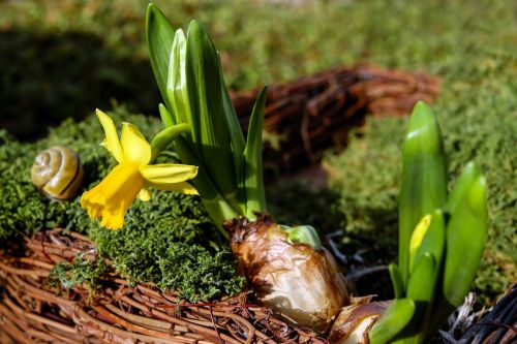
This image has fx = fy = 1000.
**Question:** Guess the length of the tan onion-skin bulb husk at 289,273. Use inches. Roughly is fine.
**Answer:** 2 inches or so.

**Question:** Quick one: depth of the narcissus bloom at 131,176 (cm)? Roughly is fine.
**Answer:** Estimated at 36 centimeters.

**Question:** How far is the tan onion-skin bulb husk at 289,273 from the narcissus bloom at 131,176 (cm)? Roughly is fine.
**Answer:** Estimated: 7 centimeters.

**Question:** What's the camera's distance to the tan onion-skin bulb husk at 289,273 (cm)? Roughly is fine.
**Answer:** 38 centimeters or so.

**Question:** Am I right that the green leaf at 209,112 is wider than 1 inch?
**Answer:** no

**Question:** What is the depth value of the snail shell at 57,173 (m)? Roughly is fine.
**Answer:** It's roughly 0.43 meters from the lens.

